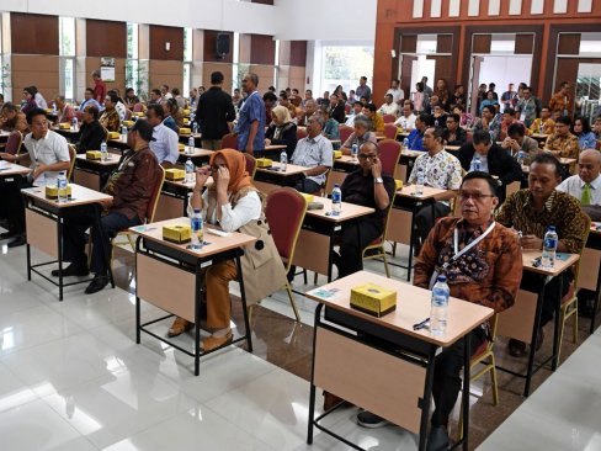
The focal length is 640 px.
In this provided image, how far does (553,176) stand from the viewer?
438 cm

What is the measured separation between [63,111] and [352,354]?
11.3m

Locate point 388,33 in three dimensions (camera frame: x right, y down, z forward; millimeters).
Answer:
(2382, -5194, 17427)

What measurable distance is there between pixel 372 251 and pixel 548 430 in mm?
2679

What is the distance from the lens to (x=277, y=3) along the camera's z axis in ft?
72.1

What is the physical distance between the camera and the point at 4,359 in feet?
13.6

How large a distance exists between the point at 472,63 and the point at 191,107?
7.21 metres

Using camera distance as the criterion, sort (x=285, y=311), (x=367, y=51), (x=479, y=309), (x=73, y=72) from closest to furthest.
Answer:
(x=479, y=309) → (x=285, y=311) → (x=73, y=72) → (x=367, y=51)

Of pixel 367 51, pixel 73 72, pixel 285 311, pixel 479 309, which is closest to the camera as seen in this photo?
pixel 479 309

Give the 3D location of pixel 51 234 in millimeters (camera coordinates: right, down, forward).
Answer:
(-2090, 77, 5269)

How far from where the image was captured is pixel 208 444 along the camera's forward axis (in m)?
3.36

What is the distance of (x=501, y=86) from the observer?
18.5 meters

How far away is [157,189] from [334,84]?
1875 cm

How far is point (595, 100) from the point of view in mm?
14354

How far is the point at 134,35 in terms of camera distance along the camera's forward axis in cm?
1873

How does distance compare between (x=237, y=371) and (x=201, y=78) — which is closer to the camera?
(x=237, y=371)

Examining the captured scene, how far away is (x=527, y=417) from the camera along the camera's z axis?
12.5 feet

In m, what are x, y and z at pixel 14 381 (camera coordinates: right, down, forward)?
(-1.77, 0.97, 3.88)

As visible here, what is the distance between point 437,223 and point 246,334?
1.62 meters

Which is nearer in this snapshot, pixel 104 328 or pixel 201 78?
pixel 104 328

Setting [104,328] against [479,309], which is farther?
[104,328]

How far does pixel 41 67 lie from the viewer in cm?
1656

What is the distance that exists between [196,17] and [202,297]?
16750 mm
